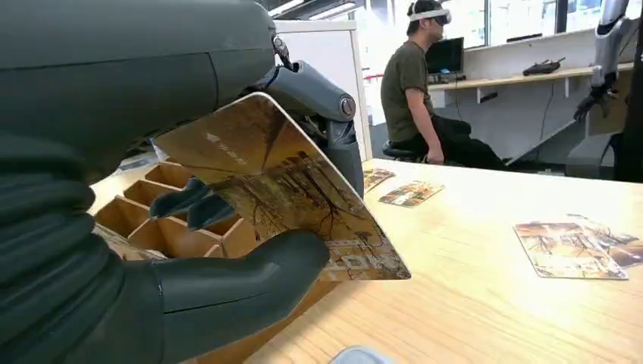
* **depth reading for the surface at (139, 197) (millimetres):** 319
